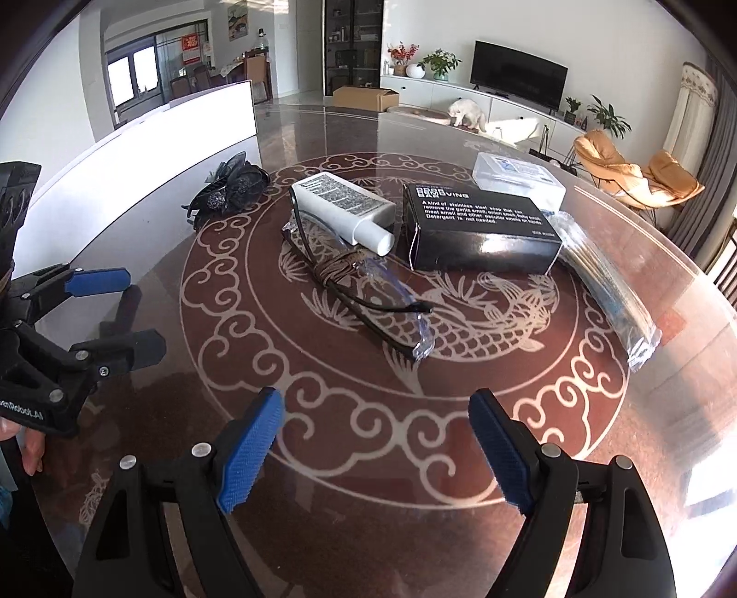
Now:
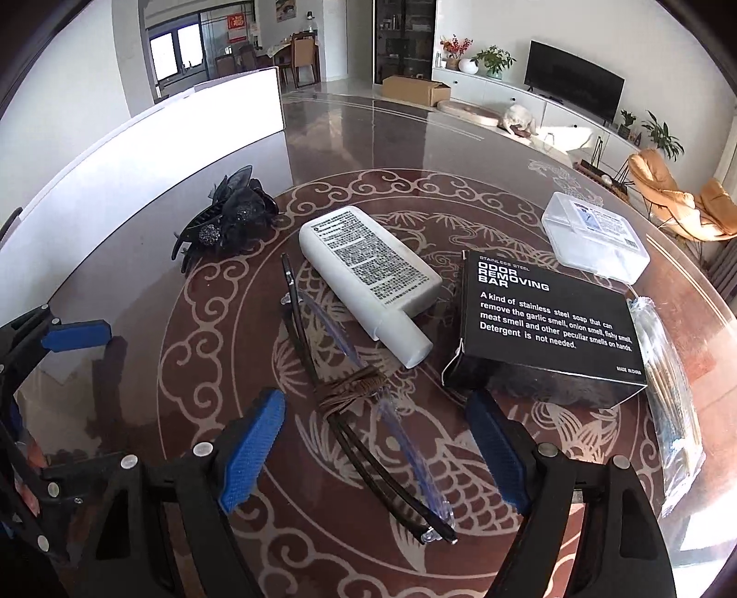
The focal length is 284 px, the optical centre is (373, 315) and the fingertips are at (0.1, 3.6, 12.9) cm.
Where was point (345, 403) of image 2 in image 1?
[337, 273]
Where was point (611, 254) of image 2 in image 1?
[529, 188]
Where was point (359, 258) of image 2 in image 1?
[336, 198]
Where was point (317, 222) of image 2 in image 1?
[302, 182]
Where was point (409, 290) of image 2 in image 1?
[374, 209]
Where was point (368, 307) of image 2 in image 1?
[346, 220]
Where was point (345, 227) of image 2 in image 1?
[323, 183]
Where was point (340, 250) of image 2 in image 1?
[322, 194]
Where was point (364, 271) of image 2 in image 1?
[340, 203]
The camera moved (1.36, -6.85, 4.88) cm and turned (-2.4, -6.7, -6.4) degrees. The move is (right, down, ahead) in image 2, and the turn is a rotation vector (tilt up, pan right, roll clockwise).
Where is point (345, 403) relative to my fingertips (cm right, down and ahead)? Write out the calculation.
In image 1: (337, 273)
Lens distortion: small
With the camera's turn undone = (337, 273) rotated by (2.4, 6.7, 6.4) degrees = (376, 259)
Parallax in y = 259 - 403 = -144 px
Pixels from centre = 259 - 315 = -56 px
Depth = (focal length * move down - pixels from centre * move ahead) / parallax = (284 * (-6.85) - (-56) * 4.88) / (-144) = (-1945.4 - (-273.28)) / (-144) = -1672.12 / (-144) = 11.6 cm
Right of the camera = (x - centre x) * depth / focal length = (345 - 373) * 11.6 / 284 = -1.1 cm
Down from the camera = (y - centre y) * depth / focal length = (403 - 315) * 11.6 / 284 = 3.6 cm
From the fingertips = (right, down, depth) - fingertips = (-1.1, 3.6, 11.6) - (0.1, 3.6, 12.9) = (-1.2, 0.0, -1.3) cm
Between the fingers? yes
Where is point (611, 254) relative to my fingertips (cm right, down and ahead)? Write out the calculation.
In image 1: (529, 188)
Lens distortion: too large to triangulate
Depth: about 15.0 cm
Right of the camera: about 17.5 cm
Down from the camera: about -4.5 cm
From the fingertips = (right, down, depth) - fingertips = (17.5, -4.5, 15.0) - (0.1, 3.6, 12.9) = (17.4, -8.1, 2.1) cm
Between the fingers? no
